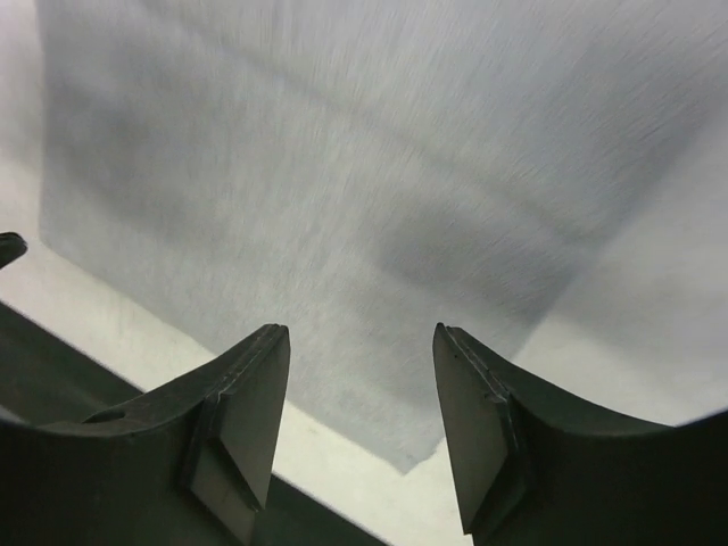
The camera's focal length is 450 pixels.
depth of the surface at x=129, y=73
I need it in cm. 19.6 cm.
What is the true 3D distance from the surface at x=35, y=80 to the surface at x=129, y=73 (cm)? 6.2 cm.
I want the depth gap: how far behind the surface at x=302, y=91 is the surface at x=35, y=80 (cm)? 4.7 cm.
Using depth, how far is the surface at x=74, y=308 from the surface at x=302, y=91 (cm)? 22.6 cm.
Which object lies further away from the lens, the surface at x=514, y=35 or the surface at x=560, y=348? The surface at x=560, y=348.
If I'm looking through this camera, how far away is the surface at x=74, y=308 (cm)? 29.2 cm.
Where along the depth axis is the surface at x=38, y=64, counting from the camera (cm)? 21.3 cm.
